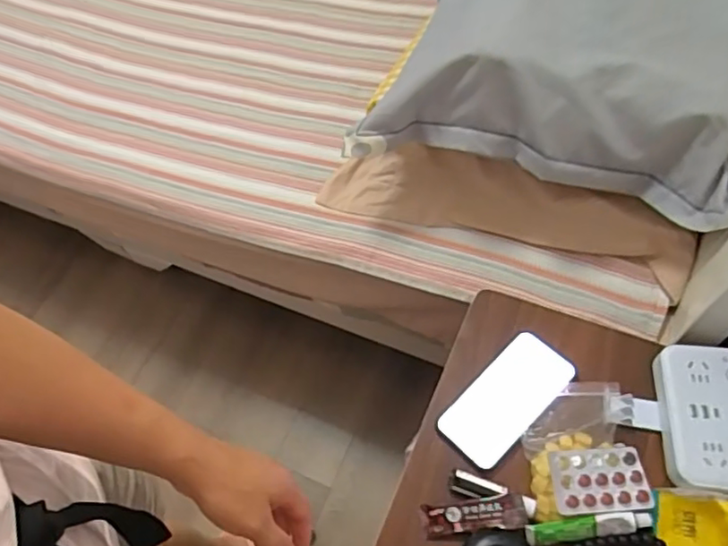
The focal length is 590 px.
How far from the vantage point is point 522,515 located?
57.0cm

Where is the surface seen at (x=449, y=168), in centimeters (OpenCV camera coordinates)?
(11.9, -14.7, 84.6)

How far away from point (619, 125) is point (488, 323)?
0.266m

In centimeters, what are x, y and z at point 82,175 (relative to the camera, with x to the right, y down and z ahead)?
(-48.1, -16.6, 98.9)

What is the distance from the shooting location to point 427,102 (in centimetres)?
73.6

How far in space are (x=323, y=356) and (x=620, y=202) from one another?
0.824 m

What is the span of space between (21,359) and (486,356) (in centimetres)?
48.9

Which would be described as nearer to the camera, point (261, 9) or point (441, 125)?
point (441, 125)

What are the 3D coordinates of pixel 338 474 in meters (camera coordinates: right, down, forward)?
(-0.051, 0.400, 1.176)

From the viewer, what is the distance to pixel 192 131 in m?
0.998

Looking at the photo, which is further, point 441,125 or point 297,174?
point 297,174

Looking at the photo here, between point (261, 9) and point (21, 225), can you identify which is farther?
point (21, 225)

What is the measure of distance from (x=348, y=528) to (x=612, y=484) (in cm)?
66.4

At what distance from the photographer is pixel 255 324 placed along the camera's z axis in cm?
146.0

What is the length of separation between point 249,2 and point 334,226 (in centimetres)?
55.6

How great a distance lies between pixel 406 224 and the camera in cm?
85.0

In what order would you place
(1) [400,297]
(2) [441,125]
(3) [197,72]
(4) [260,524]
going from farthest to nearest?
1. (3) [197,72]
2. (1) [400,297]
3. (2) [441,125]
4. (4) [260,524]

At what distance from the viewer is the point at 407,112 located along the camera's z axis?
2.451ft

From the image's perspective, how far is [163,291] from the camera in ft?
4.908

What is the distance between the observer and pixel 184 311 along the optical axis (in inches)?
59.06

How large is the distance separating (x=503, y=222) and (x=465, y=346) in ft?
0.709

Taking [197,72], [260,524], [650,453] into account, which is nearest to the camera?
[260,524]

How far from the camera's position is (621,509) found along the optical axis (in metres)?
0.559
